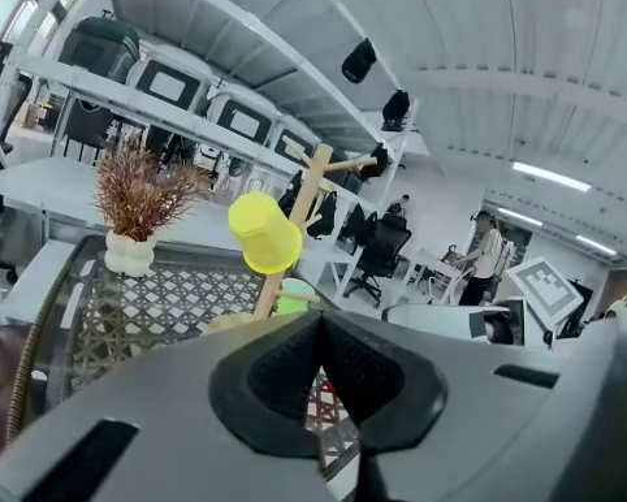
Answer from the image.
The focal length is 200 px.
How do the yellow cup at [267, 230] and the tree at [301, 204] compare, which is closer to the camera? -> The yellow cup is the nearer one.
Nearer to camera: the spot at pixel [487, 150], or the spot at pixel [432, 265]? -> I'd say the spot at pixel [432, 265].
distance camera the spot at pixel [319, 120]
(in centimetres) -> The camera is 114.3 centimeters from the spot at pixel [319, 120].
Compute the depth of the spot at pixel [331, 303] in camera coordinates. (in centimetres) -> It's 58.3 centimeters away.
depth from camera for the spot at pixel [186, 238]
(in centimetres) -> Close to 65.4 centimeters.
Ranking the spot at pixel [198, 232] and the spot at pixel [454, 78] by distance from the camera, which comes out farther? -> I think the spot at pixel [454, 78].
